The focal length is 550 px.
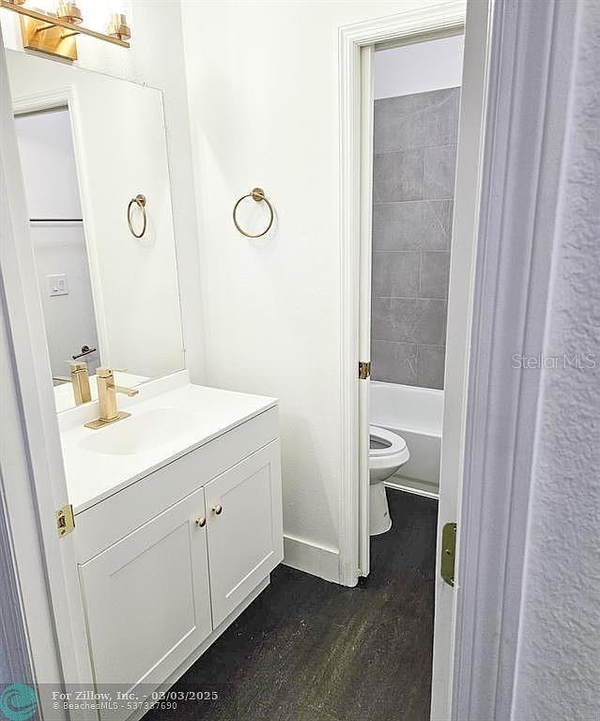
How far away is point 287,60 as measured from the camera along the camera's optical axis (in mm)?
1891

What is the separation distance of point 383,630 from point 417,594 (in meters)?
0.24

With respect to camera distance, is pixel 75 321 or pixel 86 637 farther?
pixel 75 321

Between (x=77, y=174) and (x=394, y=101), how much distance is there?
199 centimetres

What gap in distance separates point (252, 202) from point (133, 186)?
429 mm

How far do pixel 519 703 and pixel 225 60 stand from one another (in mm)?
2100

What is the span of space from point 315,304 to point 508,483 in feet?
5.22

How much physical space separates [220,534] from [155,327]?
0.82 metres

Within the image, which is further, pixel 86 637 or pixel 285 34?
pixel 285 34

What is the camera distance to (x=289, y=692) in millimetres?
1732

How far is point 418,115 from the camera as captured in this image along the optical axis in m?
3.05

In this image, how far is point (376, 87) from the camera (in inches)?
124

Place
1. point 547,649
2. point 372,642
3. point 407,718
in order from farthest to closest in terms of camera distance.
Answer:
point 372,642 → point 407,718 → point 547,649

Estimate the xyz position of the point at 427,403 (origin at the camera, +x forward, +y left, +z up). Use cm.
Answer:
(330, -76, -25)

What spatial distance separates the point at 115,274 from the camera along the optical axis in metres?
1.97

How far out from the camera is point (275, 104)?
6.39ft

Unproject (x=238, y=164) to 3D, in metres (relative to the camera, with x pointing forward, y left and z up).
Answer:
(2.07, 0.23, 0.73)

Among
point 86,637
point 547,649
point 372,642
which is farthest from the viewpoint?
point 372,642

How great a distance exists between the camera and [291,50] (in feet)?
6.15

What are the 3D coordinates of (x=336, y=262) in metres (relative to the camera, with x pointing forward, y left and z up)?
(1.96, -0.13, 0.35)

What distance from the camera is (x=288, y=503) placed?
231 cm

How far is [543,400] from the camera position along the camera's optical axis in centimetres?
46

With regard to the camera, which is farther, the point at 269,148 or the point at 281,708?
the point at 269,148
